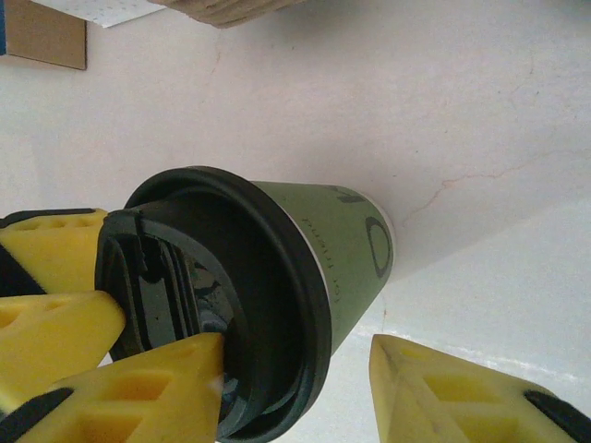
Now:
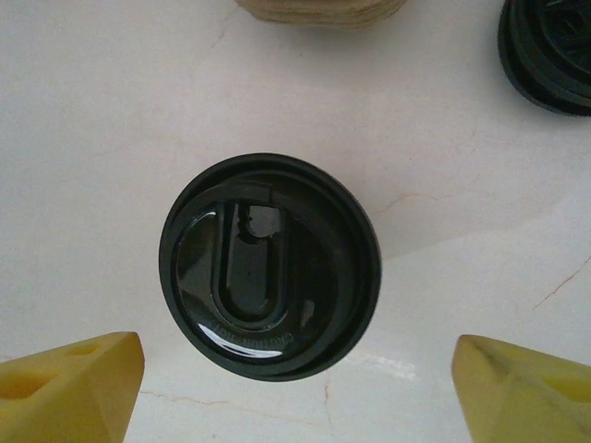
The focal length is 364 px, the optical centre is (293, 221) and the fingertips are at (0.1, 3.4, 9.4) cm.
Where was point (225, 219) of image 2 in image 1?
[126, 257]
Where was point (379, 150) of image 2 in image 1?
[405, 132]
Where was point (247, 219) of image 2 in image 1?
[142, 254]
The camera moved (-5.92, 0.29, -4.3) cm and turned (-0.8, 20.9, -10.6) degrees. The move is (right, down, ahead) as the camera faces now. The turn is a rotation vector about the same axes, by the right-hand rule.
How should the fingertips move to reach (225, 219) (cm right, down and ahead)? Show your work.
Match in image 1: (126, 257)
Lens distortion: small
With the camera's turn undone = (126, 257) rotated by (0.8, -20.9, 10.6) degrees = (-82, 206)
Disparity in x = -82 - 225 = -307 px
Pixels from centre = -82 - 293 = -375 px
Depth = (focal length × move right - pixels from centre × move ahead) / disparity = (364 × (-5.92) - (-375) × (-4.3)) / (-307) = (-2154.88 - 1612.5) / (-307) = -3767.38 / (-307) = 12.3 cm
Right of the camera = (x - centre x) × depth / focal length = (225 - 293) × 12.3 / 364 = -2.3 cm
Down from the camera = (y - centre y) × depth / focal length = (219 - 221) × 12.3 / 364 = -0.1 cm
Offset = (right, down, depth) - fingertips = (-2.3, -0.1, 12.3) - (0.1, 3.4, 9.4) = (-2.4, -3.5, 2.9) cm
Would the fingertips close on that exact spot? no
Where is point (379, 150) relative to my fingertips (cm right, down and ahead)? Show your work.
Match in image 1: (405, 132)
Lens distortion: small
With the camera's turn undone = (405, 132) rotated by (0.8, -20.9, 10.6) degrees = (284, 140)
Disparity in x = 284 - 379 = -95 px
Pixels from centre = 284 - 293 = -9 px
Depth = (focal length × move right - pixels from centre × move ahead) / disparity = (364 × (-5.92) - (-9) × (-4.3)) / (-95) = (-2154.88 - 38.7) / (-95) = -2193.58 / (-95) = 23.1 cm
Right of the camera = (x - centre x) × depth / focal length = (379 - 293) × 23.1 / 364 = 5.5 cm
Down from the camera = (y - centre y) × depth / focal length = (150 - 221) × 23.1 / 364 = -4.5 cm
Offset = (right, down, depth) - fingertips = (5.5, -4.5, 23.1) - (0.1, 3.4, 9.4) = (5.4, -7.9, 13.7) cm
Would the fingertips close on that exact spot? no
